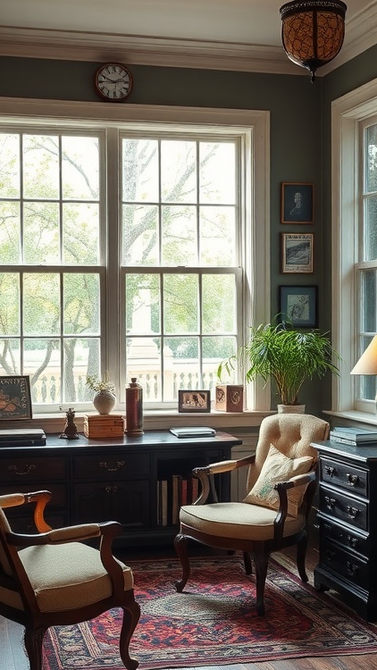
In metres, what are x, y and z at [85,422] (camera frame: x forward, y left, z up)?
(5.49, 0.68, -0.58)

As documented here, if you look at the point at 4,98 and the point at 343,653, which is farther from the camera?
the point at 4,98

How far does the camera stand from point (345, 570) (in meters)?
4.40

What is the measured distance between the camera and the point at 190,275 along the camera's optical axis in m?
6.06

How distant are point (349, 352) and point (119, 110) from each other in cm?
230

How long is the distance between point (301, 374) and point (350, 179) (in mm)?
1392

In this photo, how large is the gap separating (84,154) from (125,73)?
1.99ft

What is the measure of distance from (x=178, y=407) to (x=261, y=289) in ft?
3.39

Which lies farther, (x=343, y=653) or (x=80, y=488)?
(x=80, y=488)

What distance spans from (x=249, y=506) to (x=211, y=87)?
297 centimetres

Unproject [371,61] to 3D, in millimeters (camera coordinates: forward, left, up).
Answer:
(5381, -1153, 1726)

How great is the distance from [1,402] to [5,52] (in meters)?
2.31

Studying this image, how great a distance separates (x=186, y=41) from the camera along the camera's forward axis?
573cm

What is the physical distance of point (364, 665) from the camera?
144 inches

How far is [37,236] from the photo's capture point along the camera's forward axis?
5803 millimetres

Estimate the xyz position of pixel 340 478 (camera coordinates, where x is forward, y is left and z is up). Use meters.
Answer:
(4.45, -0.82, -0.77)

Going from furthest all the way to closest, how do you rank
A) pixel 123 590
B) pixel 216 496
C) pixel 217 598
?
pixel 216 496
pixel 217 598
pixel 123 590

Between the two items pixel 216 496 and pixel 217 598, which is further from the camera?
pixel 216 496

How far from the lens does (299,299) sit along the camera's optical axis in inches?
239

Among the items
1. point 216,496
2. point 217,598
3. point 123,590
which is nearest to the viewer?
point 123,590

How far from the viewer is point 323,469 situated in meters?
4.66

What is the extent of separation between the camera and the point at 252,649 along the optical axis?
3.81 m

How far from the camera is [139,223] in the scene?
5.98 meters
